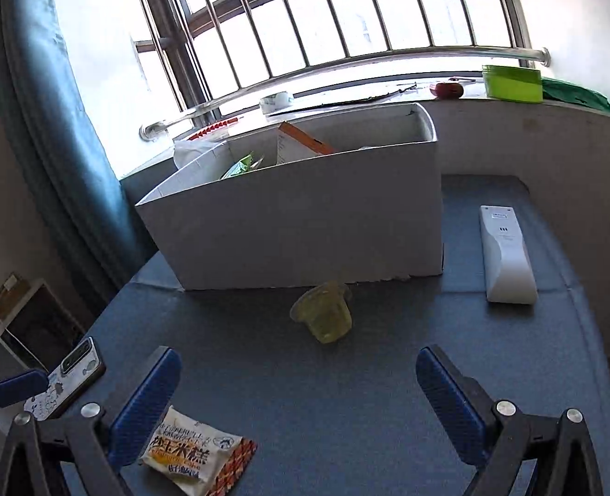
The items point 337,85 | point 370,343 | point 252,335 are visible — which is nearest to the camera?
point 370,343

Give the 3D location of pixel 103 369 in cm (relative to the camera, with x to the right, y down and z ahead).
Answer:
(-22.0, 12.9, 23.2)

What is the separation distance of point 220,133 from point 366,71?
1.811ft

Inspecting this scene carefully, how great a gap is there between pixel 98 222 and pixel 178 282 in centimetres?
41.6

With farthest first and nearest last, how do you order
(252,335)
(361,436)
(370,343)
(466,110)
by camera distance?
1. (466,110)
2. (252,335)
3. (370,343)
4. (361,436)

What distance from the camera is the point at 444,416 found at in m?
0.073

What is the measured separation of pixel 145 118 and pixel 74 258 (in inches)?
19.57

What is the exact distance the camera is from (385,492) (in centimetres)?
10.7

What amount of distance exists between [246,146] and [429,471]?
0.435 metres

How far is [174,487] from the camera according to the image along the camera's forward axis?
0.412 ft

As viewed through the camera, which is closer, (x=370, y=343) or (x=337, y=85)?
(x=370, y=343)

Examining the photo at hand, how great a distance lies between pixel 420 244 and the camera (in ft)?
0.716

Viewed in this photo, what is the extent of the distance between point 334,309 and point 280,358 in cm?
5.6

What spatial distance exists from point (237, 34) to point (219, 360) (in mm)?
978

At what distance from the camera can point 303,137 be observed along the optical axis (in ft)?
0.845

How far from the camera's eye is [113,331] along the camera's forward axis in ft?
0.950

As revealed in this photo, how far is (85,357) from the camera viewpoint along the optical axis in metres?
0.243

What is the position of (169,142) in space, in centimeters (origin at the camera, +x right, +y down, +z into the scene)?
(-47.0, -37.7, 87.0)

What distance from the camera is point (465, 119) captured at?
33.8 cm

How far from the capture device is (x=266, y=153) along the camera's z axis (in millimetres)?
408

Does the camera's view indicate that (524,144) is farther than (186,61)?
No

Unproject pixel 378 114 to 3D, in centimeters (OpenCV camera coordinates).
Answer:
(9.9, -17.8, 34.1)

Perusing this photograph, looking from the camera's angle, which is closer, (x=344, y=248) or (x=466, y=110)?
(x=344, y=248)
